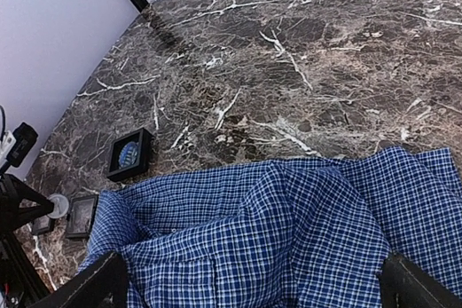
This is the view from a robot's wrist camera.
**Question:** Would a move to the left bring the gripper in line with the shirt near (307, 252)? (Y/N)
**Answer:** N.

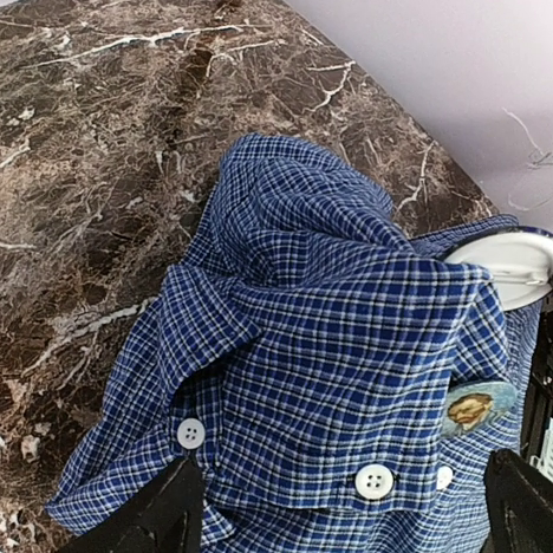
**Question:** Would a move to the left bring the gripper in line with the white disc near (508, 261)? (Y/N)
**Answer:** N.

